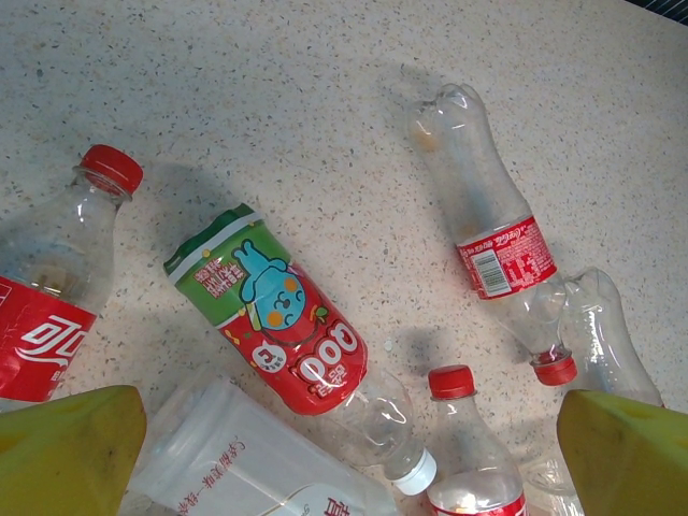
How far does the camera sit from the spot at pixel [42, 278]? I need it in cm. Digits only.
19.0
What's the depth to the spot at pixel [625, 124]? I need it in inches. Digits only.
18.9
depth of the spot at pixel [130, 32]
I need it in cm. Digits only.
28.2
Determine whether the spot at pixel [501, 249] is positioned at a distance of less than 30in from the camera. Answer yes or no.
Yes
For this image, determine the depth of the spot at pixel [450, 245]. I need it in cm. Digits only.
35.1
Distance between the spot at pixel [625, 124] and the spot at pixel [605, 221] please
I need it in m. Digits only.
0.137
